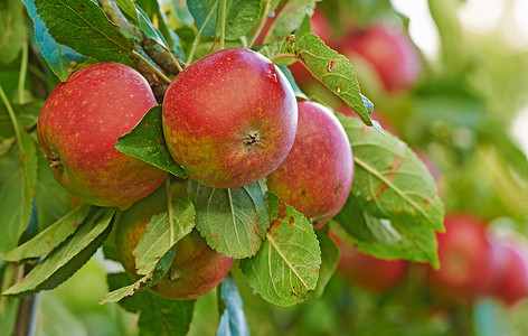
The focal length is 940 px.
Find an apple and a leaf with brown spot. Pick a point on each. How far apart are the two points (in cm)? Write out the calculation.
Apple: at (97, 133), depth ≈ 47.0 cm
Leaf with brown spot: at (284, 259), depth ≈ 48.6 cm
Difference in the image plane ≈ 11.4 cm
Depth difference = 48.6 - 47.0 = 1.6 cm
Straight-line distance = √(difference in the image plane² + depth difference²) = √(11.4² + 1.6²) = 11.5 cm
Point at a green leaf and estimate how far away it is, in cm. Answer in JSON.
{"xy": [392, 178], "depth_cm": 57.9}
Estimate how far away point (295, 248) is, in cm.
48.6
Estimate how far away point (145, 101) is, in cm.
47.9
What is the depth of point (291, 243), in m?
0.49
